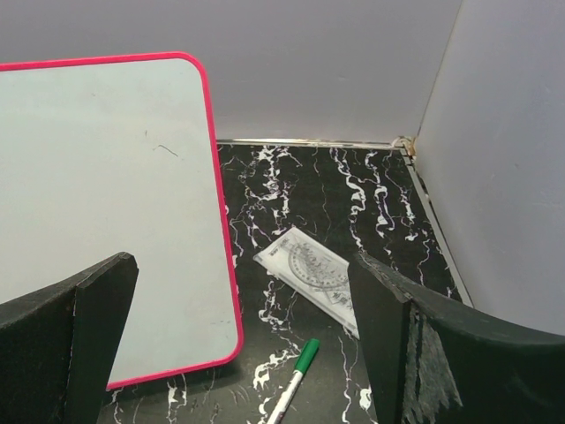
**Question:** What is the distance between the camera and the spot at pixel (242, 211)?
**Answer:** 0.578 m

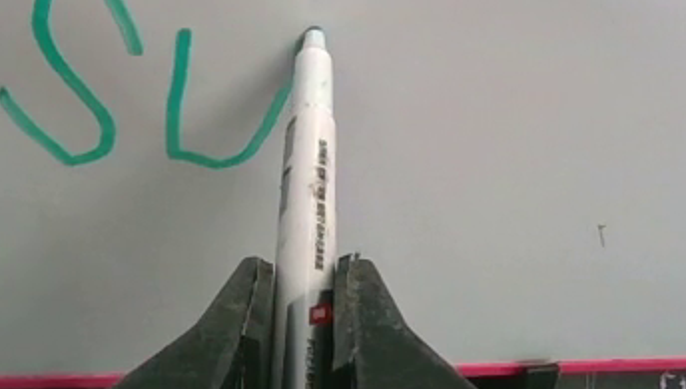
**Question:** What is the distance between the camera and the spot at pixel (194, 90)?
**Answer:** 0.197 m

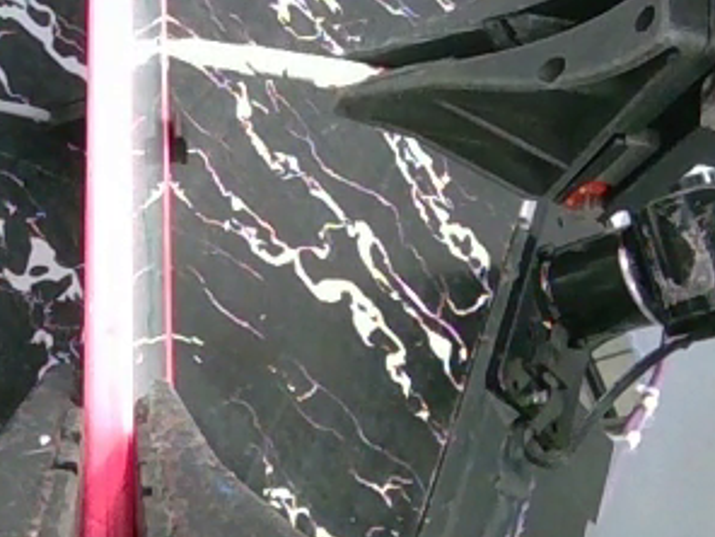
**Question:** What is the distance between the camera and the spot at pixel (636, 124)?
**Answer:** 0.331 m

